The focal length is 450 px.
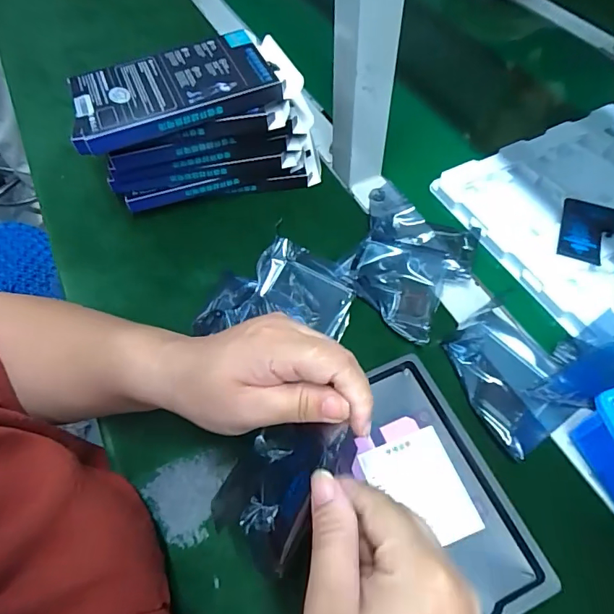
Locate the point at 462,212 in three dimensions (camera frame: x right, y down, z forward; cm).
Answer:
(15.8, -9.6, 45.2)

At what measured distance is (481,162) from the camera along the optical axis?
47.9 centimetres

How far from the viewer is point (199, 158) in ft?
1.371

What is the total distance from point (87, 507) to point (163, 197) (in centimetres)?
29.6

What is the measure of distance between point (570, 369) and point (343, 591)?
0.882 feet

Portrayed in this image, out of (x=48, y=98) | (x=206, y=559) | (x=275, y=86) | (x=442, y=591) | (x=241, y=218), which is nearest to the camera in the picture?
(x=442, y=591)

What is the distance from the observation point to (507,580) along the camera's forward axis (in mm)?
260

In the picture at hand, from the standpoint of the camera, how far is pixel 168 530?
30.4 centimetres

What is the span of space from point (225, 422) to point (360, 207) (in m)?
0.304

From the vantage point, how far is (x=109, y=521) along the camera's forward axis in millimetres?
245

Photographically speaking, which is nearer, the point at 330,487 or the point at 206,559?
the point at 330,487

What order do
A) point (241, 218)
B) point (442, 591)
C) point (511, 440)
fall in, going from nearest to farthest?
point (442, 591) → point (511, 440) → point (241, 218)

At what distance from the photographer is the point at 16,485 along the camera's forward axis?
23.2cm

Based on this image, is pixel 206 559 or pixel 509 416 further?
pixel 509 416

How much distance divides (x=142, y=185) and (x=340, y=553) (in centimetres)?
37.0

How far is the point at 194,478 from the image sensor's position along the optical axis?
323 millimetres

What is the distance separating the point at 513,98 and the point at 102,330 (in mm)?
1238

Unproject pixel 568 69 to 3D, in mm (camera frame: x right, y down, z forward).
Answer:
(631, -574, 1064)

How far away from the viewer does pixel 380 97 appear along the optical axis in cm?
40.9

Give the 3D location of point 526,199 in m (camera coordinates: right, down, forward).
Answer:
(0.234, -0.115, 0.472)

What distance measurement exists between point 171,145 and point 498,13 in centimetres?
64.8

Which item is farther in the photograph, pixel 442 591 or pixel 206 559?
pixel 206 559

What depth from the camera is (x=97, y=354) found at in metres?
0.282
